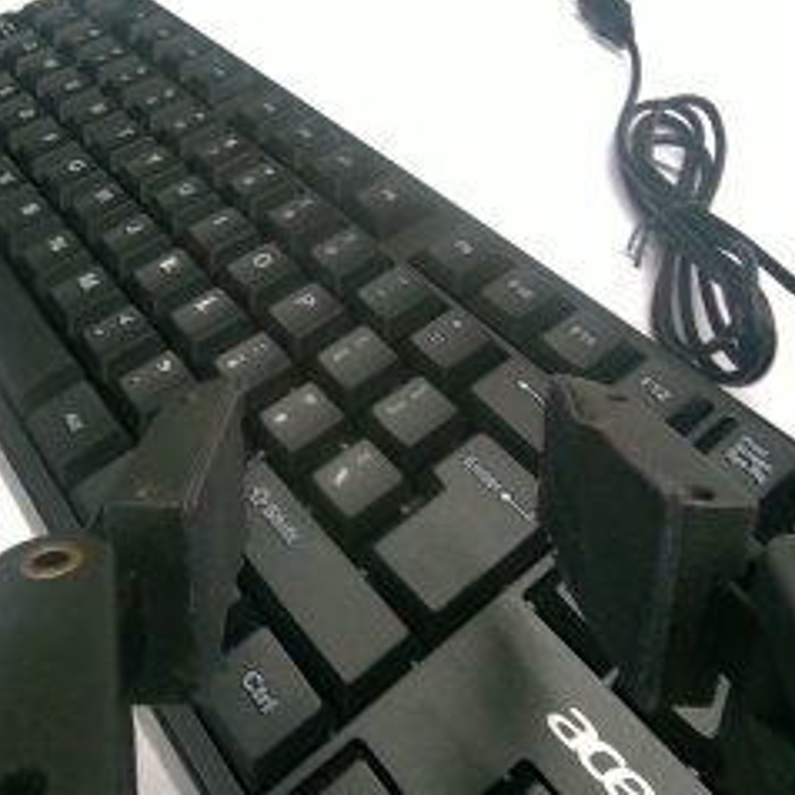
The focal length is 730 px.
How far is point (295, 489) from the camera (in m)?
0.15
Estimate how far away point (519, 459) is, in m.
0.15
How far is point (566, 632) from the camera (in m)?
0.12
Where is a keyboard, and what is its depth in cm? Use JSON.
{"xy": [155, 235], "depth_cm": 19.0}
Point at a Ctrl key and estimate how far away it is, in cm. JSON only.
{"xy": [265, 713], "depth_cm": 11.8}
